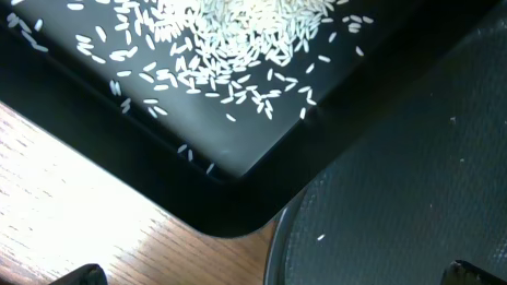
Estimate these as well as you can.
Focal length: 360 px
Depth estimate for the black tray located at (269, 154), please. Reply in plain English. I'd say 19.9 centimetres.
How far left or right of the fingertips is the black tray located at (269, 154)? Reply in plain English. That's 0.3 centimetres left.
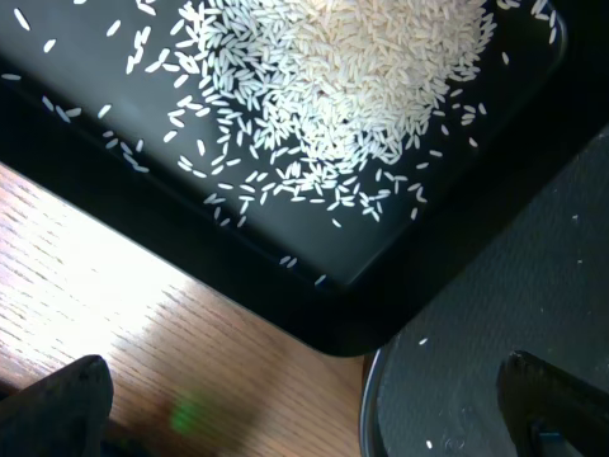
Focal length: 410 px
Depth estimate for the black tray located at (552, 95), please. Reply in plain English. I'd say 18.6 centimetres.
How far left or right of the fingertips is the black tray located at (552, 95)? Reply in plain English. That's 11.2 centimetres right.
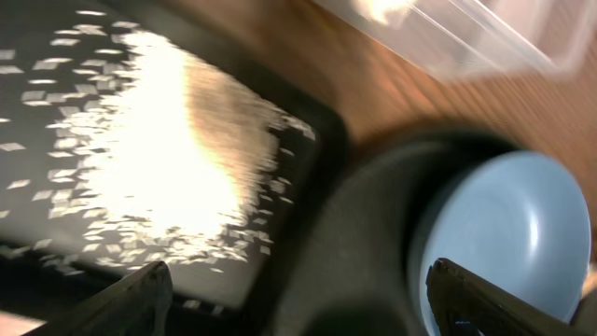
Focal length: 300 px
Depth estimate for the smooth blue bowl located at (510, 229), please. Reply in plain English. I'd say 33.0 centimetres.
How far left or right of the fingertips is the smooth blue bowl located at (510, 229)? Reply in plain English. That's 23.0 centimetres right.
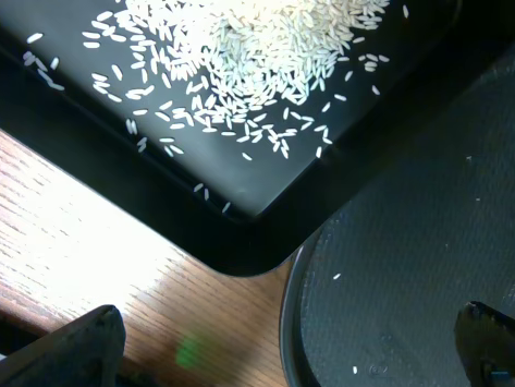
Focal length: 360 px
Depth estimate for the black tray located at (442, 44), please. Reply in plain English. I'd say 17.8 centimetres.
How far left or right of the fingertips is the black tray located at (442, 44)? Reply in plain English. That's 7.7 centimetres right.
